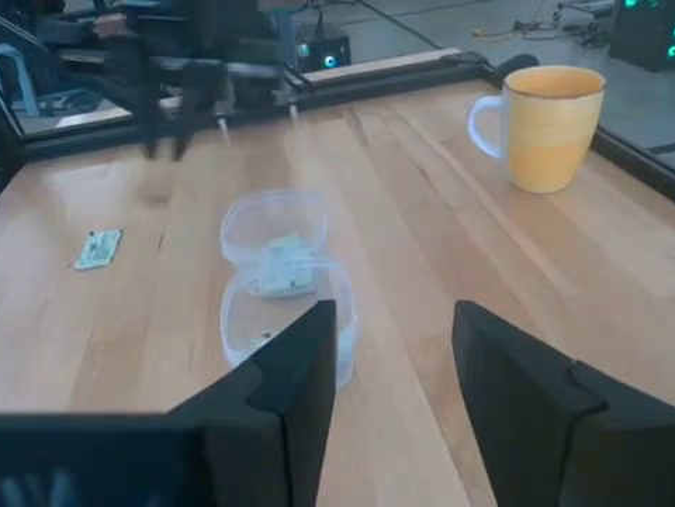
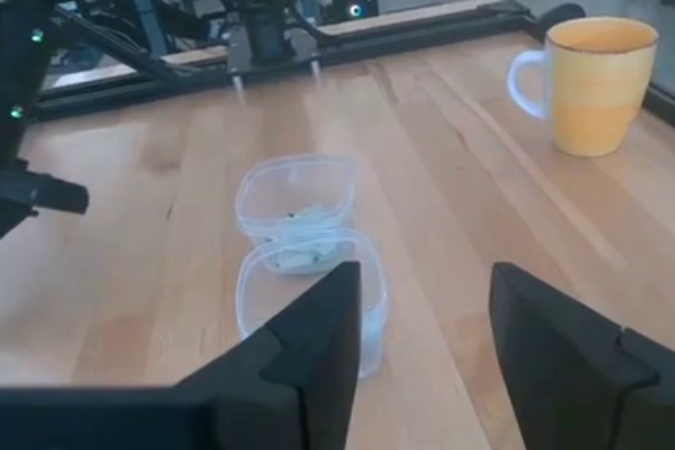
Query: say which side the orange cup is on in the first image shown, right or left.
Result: right
